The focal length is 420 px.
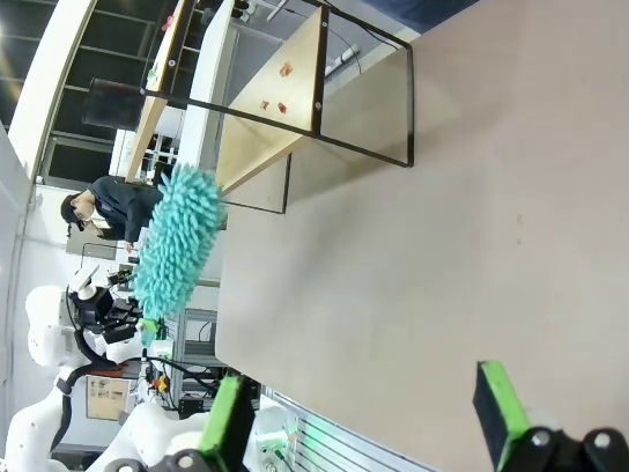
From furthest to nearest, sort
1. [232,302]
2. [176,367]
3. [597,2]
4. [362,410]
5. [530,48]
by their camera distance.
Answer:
[176,367] → [232,302] → [362,410] → [530,48] → [597,2]

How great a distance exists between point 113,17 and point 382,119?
5.330m

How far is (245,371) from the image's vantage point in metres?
0.963

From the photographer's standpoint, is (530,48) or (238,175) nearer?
(530,48)

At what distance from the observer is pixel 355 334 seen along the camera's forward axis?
0.613 meters

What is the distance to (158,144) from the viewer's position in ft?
12.576

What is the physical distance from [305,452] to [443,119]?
2.686 feet

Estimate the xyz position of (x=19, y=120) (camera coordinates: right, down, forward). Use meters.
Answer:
(-3.438, -1.392, 3.870)

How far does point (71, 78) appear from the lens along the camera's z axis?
4256mm

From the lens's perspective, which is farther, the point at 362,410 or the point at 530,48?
the point at 362,410

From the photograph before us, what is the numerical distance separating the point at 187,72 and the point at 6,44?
2624mm

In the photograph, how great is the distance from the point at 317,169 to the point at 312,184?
0.031 metres

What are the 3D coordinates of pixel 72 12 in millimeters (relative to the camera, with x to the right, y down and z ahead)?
(-2995, -2829, 4031)

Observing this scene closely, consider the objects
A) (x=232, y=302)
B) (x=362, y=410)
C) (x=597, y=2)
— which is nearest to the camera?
(x=597, y=2)

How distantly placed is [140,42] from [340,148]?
5064 millimetres

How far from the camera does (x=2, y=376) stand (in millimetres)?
3973

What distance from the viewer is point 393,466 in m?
0.668

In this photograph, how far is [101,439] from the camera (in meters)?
4.822

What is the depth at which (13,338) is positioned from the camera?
4.337 meters

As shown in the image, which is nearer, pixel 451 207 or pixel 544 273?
pixel 544 273

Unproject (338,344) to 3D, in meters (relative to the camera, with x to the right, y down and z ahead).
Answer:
(0.038, 0.173, 0.649)

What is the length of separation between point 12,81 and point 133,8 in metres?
1.816

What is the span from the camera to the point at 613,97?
309 millimetres
